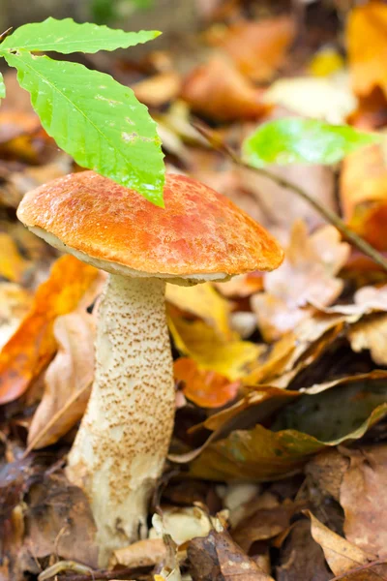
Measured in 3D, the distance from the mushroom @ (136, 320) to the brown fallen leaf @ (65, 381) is 0.065 metres.
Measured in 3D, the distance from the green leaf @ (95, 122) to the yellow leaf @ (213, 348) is 0.200 metres.
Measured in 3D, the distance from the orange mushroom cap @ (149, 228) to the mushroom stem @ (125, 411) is 0.087 metres.
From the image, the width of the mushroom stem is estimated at 0.033 metres.
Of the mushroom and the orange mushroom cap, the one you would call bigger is the mushroom.
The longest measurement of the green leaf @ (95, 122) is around 0.060 metres.
